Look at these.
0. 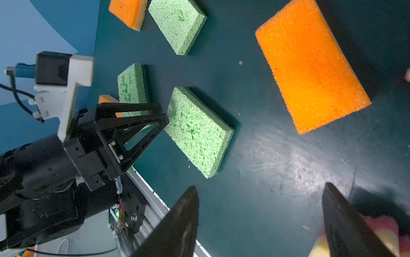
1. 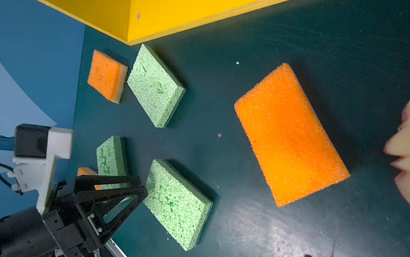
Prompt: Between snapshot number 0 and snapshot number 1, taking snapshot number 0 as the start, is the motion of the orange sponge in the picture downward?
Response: Yes

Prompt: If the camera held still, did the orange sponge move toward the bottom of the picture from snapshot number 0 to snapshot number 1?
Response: Yes

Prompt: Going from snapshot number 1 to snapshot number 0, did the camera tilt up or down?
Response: Down

